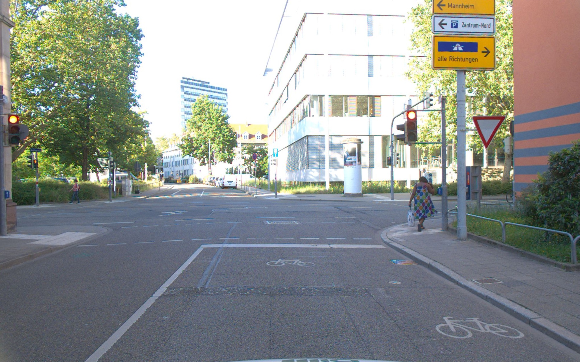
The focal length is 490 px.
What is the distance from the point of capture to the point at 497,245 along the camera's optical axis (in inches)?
397

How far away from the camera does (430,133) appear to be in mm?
38651

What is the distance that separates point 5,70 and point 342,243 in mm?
10828

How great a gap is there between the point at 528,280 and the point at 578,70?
9.60 m

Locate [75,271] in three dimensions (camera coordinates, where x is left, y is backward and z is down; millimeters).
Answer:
(3964, -8810, 1615)

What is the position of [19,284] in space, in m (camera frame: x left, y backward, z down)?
(4.47, -7.91, 1.64)

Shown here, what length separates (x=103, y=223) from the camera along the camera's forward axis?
1793 centimetres

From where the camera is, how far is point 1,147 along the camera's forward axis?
13495mm

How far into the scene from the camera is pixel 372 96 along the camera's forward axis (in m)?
48.0

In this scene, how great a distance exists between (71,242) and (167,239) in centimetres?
266

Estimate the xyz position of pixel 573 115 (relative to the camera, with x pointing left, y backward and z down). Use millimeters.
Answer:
(-8249, -14412, -1754)

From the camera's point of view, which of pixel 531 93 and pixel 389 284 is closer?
pixel 389 284

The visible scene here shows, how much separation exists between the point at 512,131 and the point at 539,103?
288cm

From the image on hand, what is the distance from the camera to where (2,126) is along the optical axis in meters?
13.5

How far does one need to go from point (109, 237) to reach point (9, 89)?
5.22 metres

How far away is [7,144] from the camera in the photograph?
541 inches

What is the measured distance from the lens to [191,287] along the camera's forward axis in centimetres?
716

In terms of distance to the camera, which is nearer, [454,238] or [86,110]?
[454,238]

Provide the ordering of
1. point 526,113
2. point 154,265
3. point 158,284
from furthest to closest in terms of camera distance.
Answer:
point 526,113 > point 154,265 > point 158,284

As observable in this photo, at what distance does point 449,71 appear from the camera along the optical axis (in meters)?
13.0

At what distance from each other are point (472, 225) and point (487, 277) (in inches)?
198

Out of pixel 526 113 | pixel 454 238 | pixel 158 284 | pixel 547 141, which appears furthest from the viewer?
pixel 526 113

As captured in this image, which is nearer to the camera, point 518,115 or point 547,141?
point 547,141
